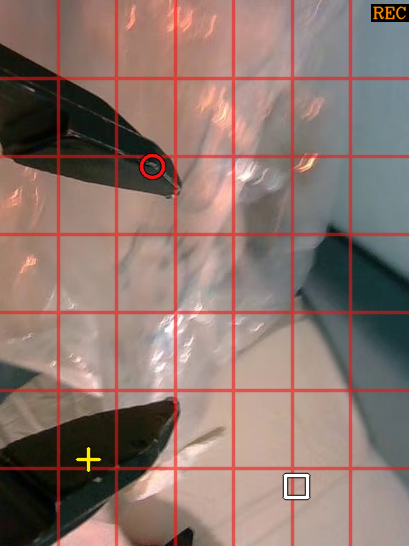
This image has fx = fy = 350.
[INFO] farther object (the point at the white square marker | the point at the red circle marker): The point at the white square marker
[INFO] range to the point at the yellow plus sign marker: 7.8 cm
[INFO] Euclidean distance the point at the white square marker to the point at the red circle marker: 91.1 cm
